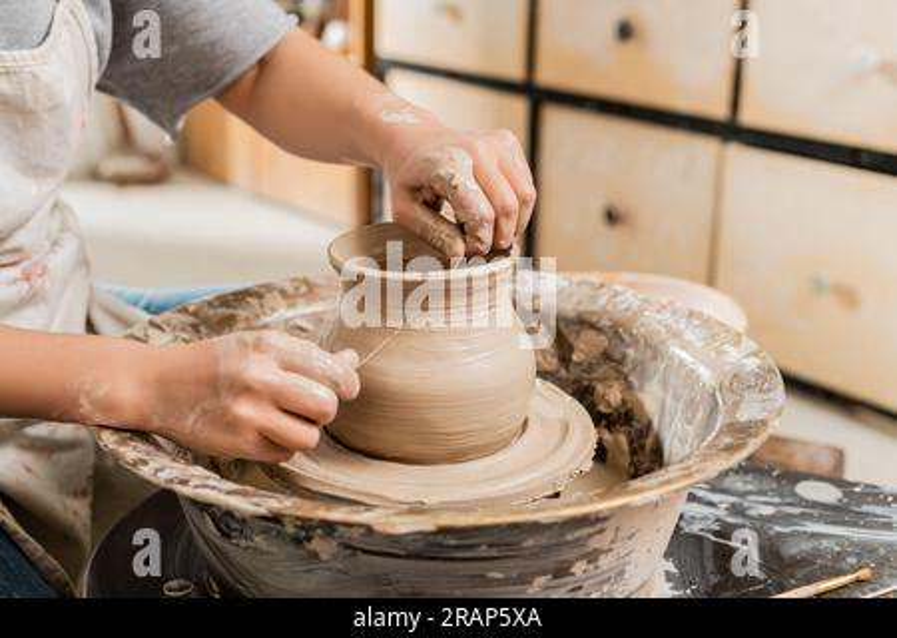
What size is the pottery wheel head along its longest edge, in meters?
0.24
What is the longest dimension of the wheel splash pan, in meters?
0.45
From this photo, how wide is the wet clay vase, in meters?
0.16
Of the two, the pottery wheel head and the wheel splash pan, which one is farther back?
pottery wheel head
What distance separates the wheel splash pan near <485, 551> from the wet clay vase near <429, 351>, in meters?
0.23
